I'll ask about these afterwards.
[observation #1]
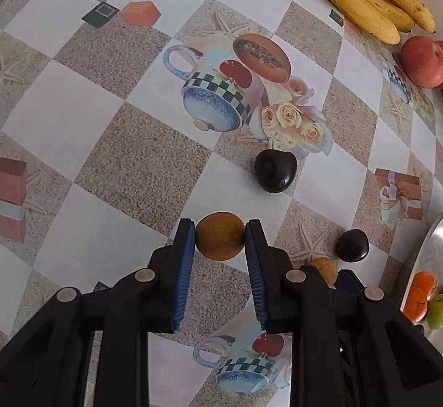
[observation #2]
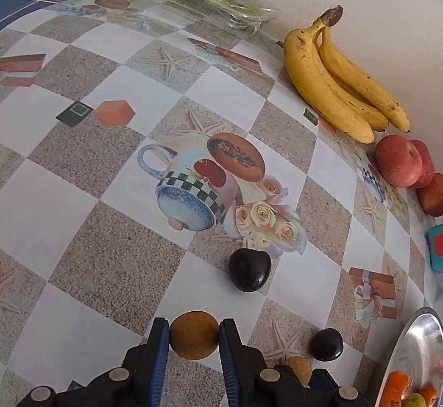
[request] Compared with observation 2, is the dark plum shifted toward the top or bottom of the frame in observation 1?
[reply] top
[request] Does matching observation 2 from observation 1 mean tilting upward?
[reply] yes
